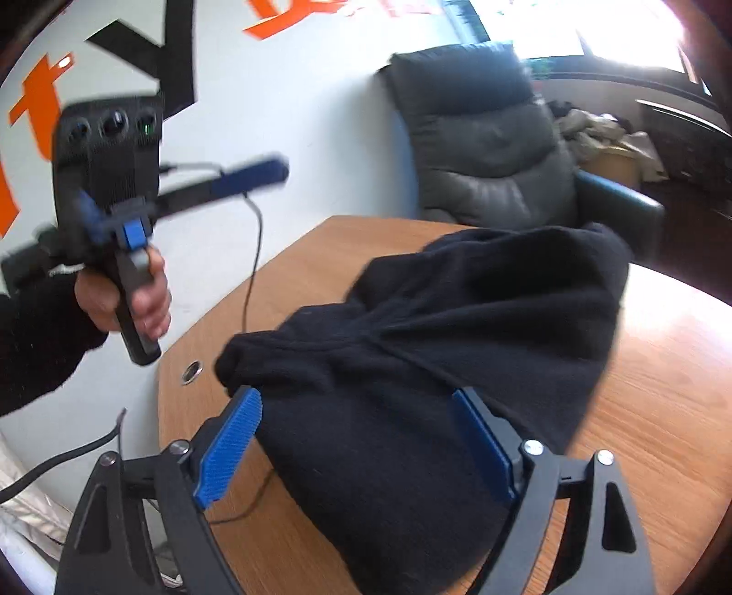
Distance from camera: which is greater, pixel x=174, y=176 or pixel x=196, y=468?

pixel x=174, y=176

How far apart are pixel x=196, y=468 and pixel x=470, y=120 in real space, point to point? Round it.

1.01 m

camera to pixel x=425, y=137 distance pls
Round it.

0.81 m

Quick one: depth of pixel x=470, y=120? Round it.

0.70 m

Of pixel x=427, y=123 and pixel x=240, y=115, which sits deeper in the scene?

pixel x=427, y=123

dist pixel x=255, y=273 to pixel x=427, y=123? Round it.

0.75 m

